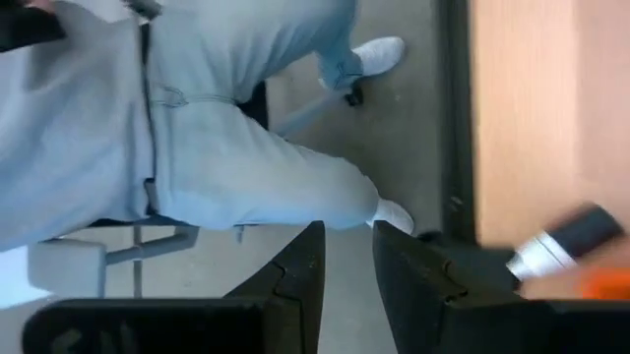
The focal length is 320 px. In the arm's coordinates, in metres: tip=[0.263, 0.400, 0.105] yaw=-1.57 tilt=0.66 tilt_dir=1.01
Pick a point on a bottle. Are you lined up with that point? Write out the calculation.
Bottle: pixel (565, 245)
Where the gripper would land if lowered straight down: (421, 206)
Error right in the image ≈ 0.067 m
Error up in the image ≈ -0.011 m
Image right, in the arm's axes = (cos(yaw), sin(yaw)) = (cos(-1.57), sin(-1.57)) = (0.001, -1.000)
Image up, in the arm's axes = (-sin(yaw), cos(yaw)) = (1.000, 0.001)
Move = error right * image right + error up * image up = 0.067 * (0.001, -1.000) + (-0.011) * (1.000, 0.001) = (-0.011, -0.067) m
Target = tip + move = (0.263, 0.400) + (-0.011, -0.067) = (0.252, 0.333) m
Distance to move = sqrt((-0.011)^2 + (-0.067)^2) = 0.068 m
Lined up (within 0.02 m)? 0.068 >= 0.02, so no
